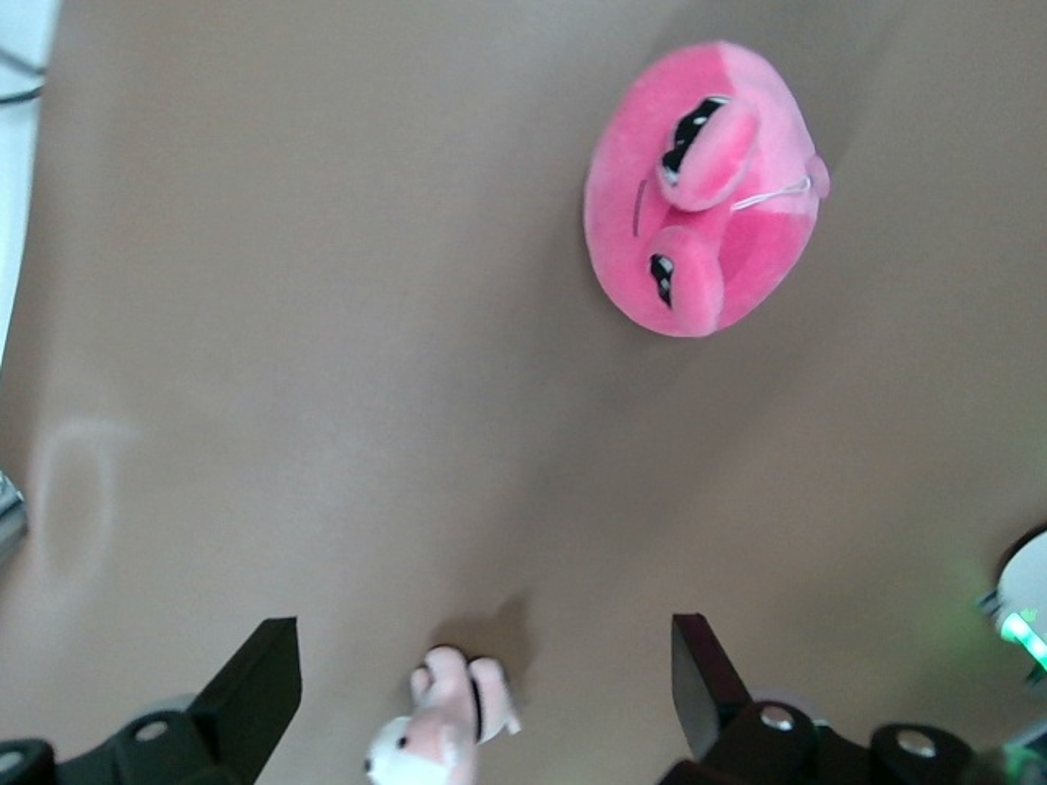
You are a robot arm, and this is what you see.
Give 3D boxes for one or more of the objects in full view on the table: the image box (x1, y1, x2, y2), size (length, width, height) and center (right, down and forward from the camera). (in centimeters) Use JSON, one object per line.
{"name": "pink plush toy", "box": [584, 43, 829, 337], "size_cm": [15.6, 14.7, 18.2], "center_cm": [10.8, -12.8, 40.8]}

